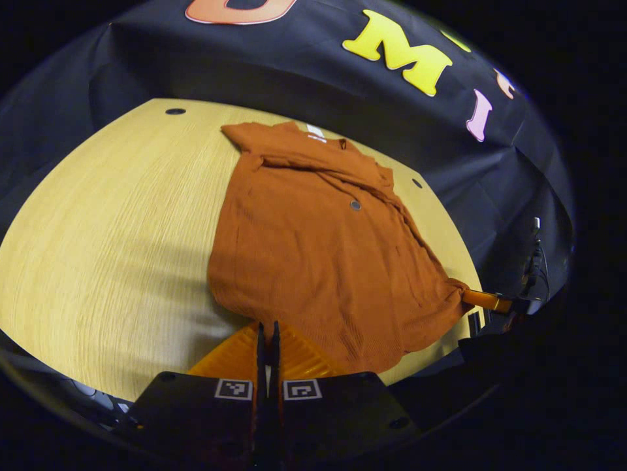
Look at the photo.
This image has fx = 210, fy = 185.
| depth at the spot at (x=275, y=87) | 42.6 centimeters |
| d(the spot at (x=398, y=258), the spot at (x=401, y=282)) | 5.1 centimeters |
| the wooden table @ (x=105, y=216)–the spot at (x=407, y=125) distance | 79.8 centimeters |
